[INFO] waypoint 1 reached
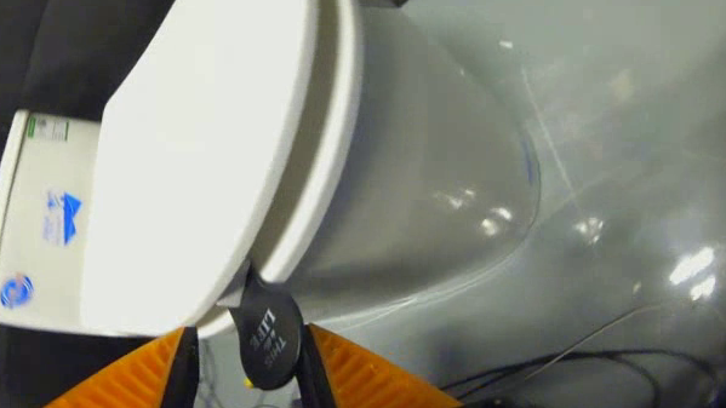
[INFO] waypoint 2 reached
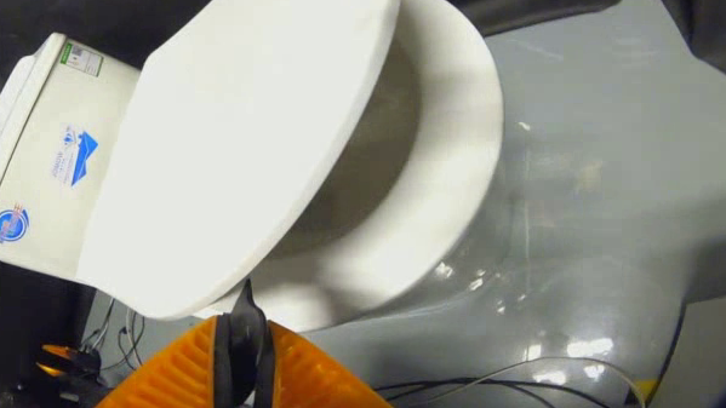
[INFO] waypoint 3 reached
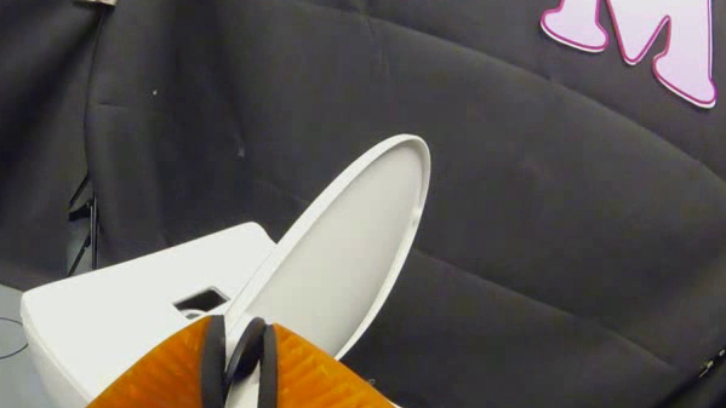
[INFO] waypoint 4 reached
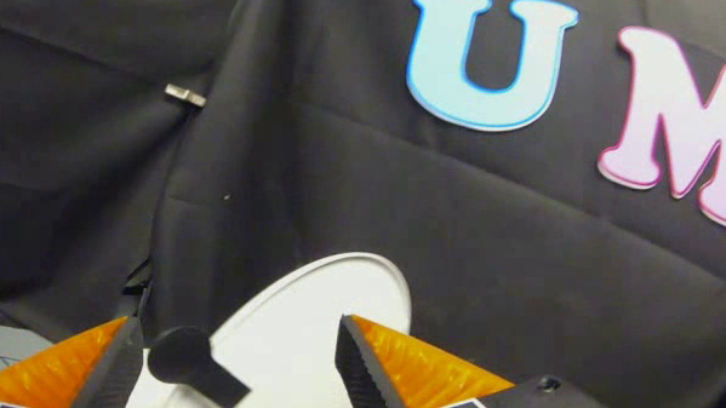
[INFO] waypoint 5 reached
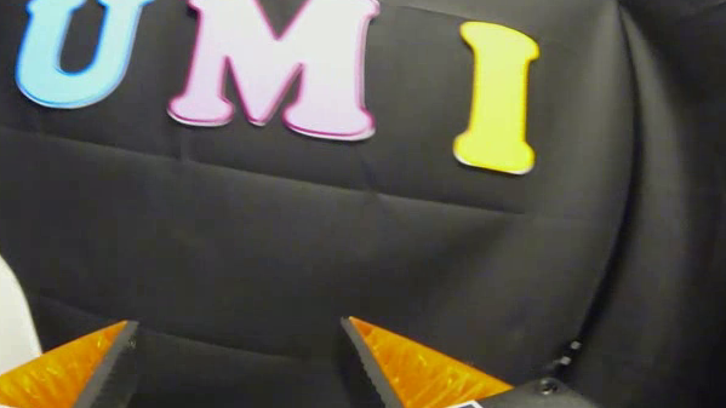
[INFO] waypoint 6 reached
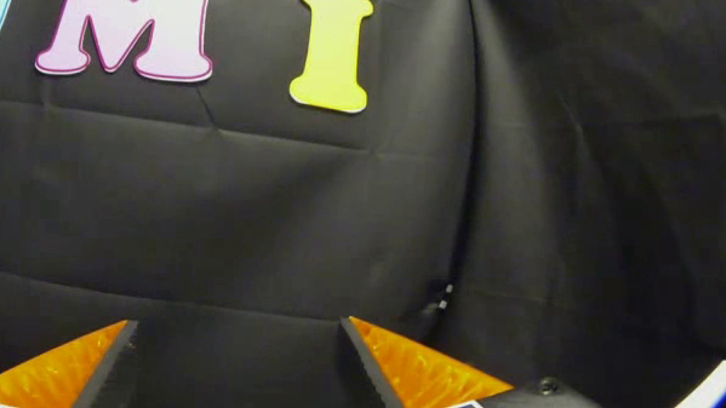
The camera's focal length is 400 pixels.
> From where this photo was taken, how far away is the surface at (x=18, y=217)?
519 mm
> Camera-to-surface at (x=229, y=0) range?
654 mm
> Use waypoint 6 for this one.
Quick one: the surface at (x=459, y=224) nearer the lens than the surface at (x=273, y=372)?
no
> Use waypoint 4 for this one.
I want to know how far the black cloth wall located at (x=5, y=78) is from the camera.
549 mm
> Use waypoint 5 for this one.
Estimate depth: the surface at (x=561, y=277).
692 mm
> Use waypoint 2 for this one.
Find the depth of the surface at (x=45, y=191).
371 mm
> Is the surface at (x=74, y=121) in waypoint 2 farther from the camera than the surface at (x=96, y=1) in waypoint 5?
no
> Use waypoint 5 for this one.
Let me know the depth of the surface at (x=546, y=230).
684 mm
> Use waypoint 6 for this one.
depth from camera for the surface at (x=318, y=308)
730 mm
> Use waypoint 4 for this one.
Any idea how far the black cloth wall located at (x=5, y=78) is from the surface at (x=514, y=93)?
1049 mm
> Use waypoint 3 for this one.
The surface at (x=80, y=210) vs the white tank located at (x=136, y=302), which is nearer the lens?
the white tank located at (x=136, y=302)
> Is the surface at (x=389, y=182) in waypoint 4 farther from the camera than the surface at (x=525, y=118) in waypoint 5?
yes
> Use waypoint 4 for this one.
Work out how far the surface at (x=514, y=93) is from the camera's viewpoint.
677 mm
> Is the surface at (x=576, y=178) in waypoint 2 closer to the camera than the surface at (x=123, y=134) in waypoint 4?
yes
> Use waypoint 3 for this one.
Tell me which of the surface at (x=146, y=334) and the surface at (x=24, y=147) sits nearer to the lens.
the surface at (x=146, y=334)
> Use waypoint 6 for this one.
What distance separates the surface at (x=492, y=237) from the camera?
809 mm
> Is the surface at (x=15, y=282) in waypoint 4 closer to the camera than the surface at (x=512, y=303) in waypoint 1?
no
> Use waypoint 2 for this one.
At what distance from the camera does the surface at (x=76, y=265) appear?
400 mm
